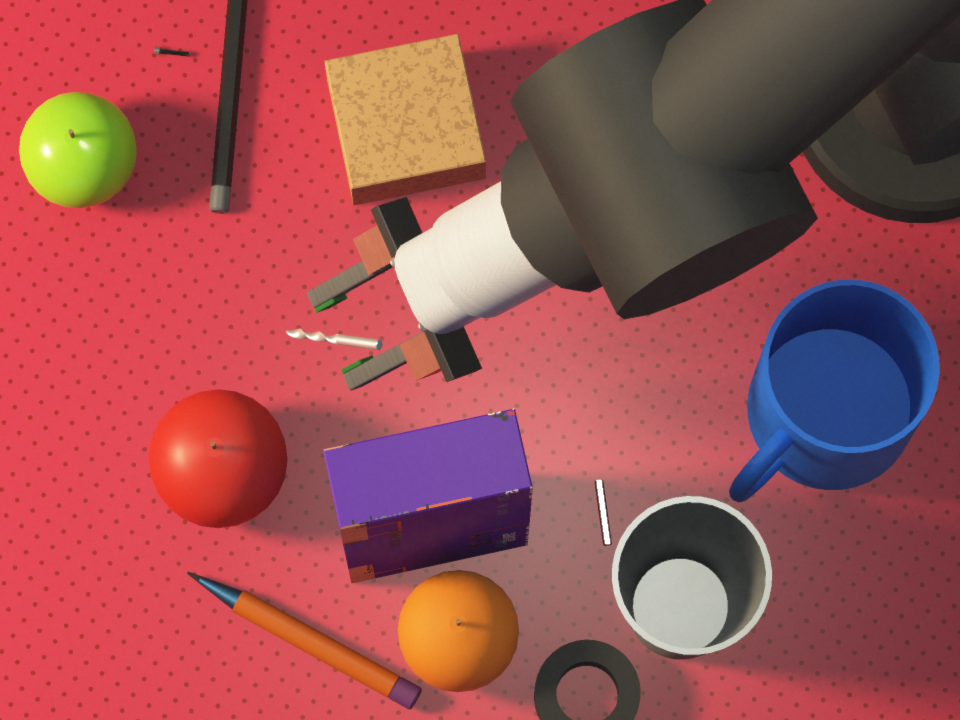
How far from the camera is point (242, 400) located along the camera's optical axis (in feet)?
6.563

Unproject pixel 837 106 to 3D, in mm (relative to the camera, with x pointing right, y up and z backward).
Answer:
(157, 112, -1723)

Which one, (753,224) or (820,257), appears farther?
(820,257)

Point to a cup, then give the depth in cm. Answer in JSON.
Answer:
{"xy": [691, 576], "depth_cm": 203.1}

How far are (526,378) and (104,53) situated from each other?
0.286 meters

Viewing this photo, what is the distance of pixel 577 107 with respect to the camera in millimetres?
1759

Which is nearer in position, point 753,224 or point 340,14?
point 753,224

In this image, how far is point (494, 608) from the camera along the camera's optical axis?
1.979 m

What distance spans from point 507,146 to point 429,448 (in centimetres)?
26.8

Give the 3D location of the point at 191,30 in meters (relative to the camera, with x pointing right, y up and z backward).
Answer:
(-0.154, 0.176, -2.093)

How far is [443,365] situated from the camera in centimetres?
190.6

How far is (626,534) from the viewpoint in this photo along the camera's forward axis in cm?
192.5

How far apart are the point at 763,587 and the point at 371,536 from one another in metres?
0.196

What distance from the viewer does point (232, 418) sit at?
198.8 cm

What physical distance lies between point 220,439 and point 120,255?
0.464ft

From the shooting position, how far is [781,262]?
2068mm

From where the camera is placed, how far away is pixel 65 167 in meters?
2.024
